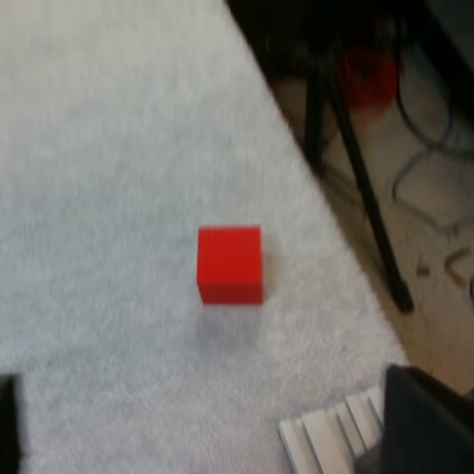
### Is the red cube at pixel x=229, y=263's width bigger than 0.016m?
yes

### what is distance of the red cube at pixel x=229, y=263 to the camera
0.301m

